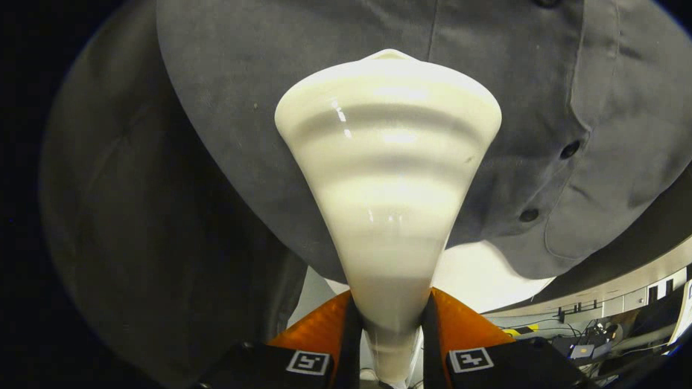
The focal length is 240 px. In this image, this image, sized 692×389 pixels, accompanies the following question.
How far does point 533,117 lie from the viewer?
10.0cm

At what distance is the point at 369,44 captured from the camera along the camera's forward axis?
0.315 feet

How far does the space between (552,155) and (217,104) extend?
0.223m

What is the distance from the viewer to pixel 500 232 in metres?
0.171

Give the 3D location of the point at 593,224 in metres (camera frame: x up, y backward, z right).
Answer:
(-0.033, -0.135, 0.223)

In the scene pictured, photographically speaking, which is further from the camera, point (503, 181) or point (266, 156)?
point (266, 156)

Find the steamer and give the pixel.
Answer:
(389, 169)

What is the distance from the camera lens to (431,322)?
0.307ft

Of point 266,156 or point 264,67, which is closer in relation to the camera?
point 264,67

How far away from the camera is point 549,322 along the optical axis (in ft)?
2.709

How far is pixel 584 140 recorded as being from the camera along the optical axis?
0.094 m

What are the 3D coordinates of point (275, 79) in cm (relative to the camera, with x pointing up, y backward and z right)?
(7.4, -12.0, -4.3)

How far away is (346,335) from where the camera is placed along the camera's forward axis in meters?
0.091

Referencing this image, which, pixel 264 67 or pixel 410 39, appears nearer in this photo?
pixel 410 39

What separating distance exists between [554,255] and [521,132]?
17.5 cm

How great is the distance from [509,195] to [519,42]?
0.382 feet

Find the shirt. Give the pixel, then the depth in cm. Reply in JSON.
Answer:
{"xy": [325, 28], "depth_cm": 9.2}

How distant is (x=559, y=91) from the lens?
0.082 meters

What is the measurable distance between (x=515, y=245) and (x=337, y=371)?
0.205m
